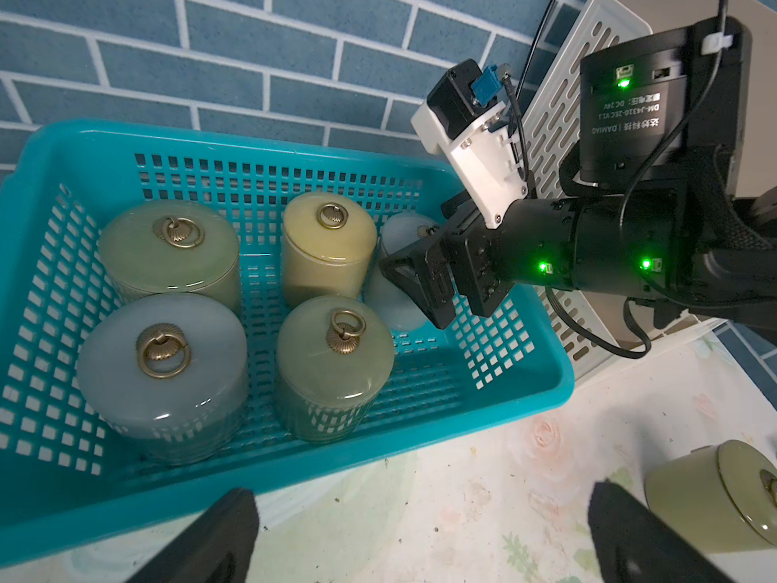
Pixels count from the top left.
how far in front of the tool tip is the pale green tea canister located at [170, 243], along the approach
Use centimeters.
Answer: roughly 15.8 cm
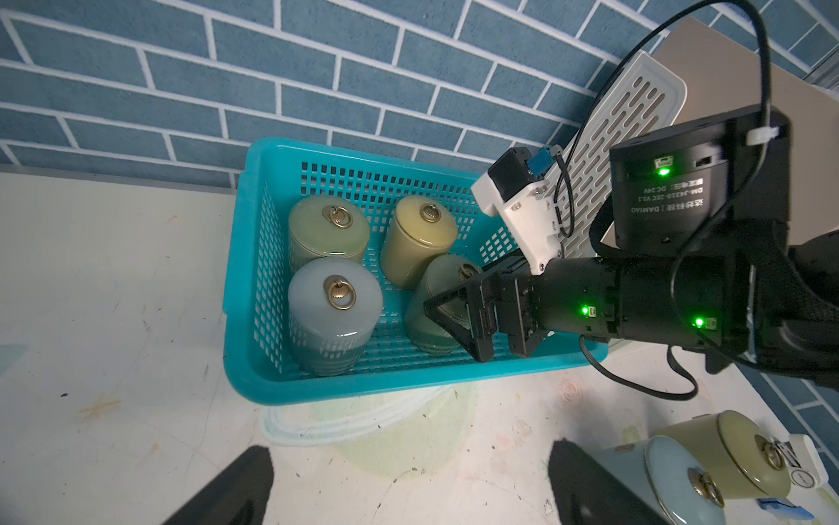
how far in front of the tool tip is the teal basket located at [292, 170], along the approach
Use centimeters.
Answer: roughly 28.4 cm
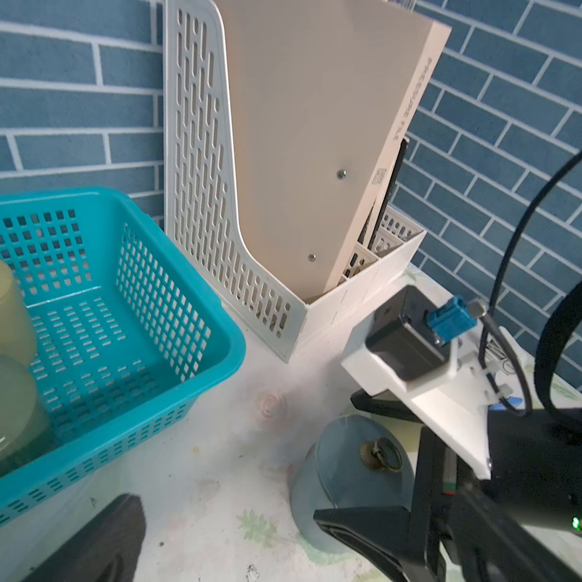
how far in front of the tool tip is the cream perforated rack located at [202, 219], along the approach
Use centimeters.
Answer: roughly 35.0 cm
